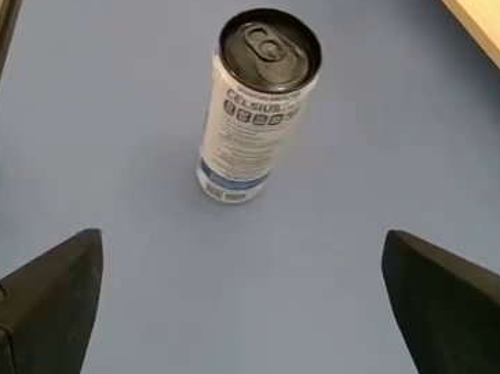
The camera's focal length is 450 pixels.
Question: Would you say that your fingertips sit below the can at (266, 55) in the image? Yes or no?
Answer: yes

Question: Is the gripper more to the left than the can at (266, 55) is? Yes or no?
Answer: yes

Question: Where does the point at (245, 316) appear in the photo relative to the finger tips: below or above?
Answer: below

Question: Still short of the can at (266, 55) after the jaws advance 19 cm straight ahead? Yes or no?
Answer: no

